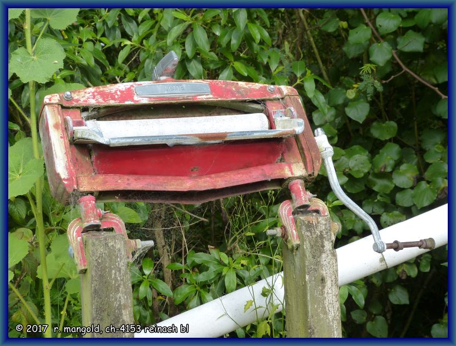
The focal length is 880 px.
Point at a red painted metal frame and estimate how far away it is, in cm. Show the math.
Position in the image: (176, 160)
Edges: (44, 149), (316, 149)
Size in pixels = 316 - 44 = 272 px
Real size ~ 39.9 cm
Distance = focal length * real size / size in pixels = 880 * 39.9 / 272 = 129.1 cm
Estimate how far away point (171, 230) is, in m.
1.84
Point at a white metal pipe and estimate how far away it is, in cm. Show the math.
Position in the image: (348, 272)
Edges: (134, 336), (446, 222)
Size in pixels = sqrt((446 - 134)**2 + (336 - 222)**2) = 332 px
Real size ~ 58.0 cm
Distance = focal length * real size / size in pixels = 880 * 58.0 / 332 = 153.7 cm
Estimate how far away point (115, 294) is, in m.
1.18
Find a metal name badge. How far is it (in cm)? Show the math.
Position in the image: (172, 89)
Edges: (134, 90), (210, 88)
Size in pixels = sqrt((210 - 134)**2 + (90 - 88)**2) = 76 px
Real size ~ 11.3 cm
Distance = focal length * real size / size in pixels = 880 * 11.3 / 76 = 130.8 cm
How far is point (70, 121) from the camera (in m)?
1.24
